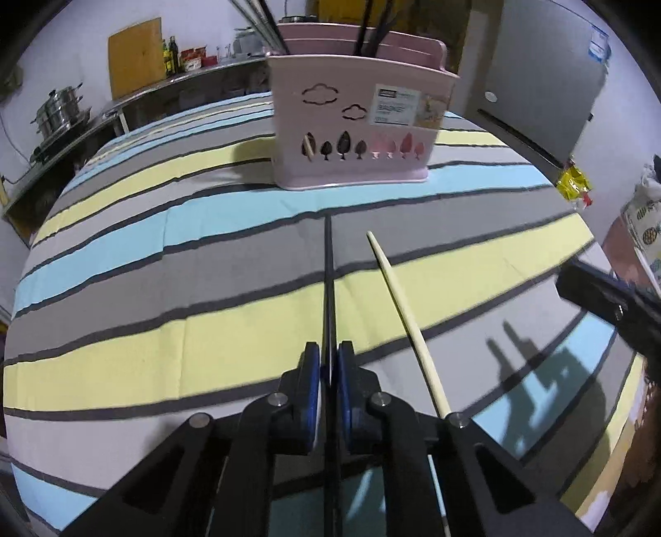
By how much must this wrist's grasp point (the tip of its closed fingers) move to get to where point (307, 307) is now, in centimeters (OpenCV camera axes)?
(-1.0, -2.2, 0.6)

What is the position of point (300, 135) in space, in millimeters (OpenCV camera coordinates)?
(-19, -107, 161)

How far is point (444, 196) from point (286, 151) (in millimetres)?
140

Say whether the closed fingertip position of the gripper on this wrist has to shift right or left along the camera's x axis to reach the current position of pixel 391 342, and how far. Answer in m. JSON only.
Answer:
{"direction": "right", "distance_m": 0.034}

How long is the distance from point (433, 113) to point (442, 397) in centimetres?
20.2

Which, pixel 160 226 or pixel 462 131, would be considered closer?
pixel 160 226

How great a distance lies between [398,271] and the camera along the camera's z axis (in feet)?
0.505

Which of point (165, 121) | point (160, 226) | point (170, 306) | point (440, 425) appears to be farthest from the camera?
point (165, 121)

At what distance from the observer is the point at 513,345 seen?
0.128 metres

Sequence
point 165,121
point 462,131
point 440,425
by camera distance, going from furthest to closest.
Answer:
1. point 165,121
2. point 462,131
3. point 440,425

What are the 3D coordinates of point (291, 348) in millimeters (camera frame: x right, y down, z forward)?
(-18, 32, 124)

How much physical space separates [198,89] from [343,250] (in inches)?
60.10

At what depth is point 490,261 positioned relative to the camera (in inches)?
6.46

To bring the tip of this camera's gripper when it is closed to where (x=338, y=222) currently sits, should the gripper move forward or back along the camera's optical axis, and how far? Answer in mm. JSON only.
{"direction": "forward", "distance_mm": 42}

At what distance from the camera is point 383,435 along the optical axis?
0.065 meters

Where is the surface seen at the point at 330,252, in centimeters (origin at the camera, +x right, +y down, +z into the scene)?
(0.2, -2.0, 15.8)

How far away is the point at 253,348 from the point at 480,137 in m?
0.427

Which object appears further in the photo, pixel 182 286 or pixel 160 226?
pixel 160 226

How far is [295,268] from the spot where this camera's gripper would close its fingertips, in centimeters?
5.1

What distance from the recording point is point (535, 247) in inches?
7.01

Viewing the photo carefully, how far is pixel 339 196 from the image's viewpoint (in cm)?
18.9

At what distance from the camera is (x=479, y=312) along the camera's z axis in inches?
5.53

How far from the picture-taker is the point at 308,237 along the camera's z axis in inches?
6.45

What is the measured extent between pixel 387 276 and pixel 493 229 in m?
0.123

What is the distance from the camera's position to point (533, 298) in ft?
0.487

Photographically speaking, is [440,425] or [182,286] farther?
[182,286]

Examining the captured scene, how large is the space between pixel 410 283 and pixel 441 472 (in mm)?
112
